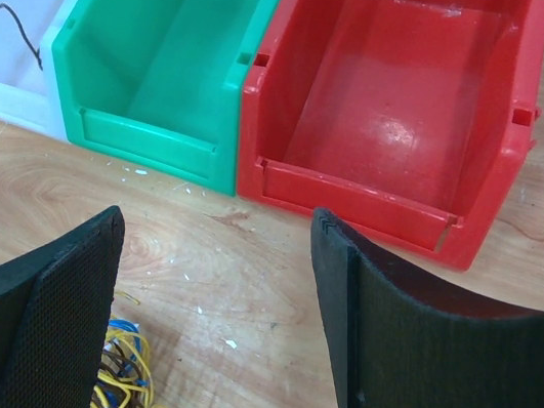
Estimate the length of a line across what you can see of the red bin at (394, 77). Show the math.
Actual size ~ 12.1 cm
Opposite edges: (276, 13), (536, 101)
Size in pixels = sqrt((536 - 276)**2 + (101 - 13)**2) = 274 px
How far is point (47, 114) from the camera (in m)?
0.28
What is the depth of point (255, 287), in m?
0.25
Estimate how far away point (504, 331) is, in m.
0.04
